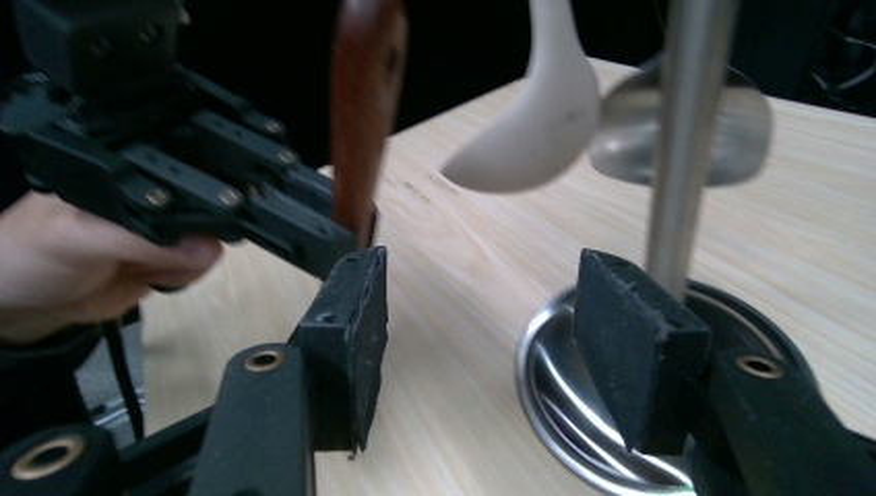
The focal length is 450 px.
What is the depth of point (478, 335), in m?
0.286
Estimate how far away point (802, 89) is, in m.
1.157
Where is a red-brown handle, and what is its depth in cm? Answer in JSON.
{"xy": [372, 21], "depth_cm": 11.2}
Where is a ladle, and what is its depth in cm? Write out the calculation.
Location: (534, 141)
Endpoints: (496, 190), (577, 36)
Apparent size = √((577 - 496)² + (190 - 36)²) = 174 px
Physical size ≈ 7.0 cm
Distance from the camera = focal length · physical size / apparent size = 450 · 7.0 / 174 = 18.1 cm
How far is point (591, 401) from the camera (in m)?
0.232
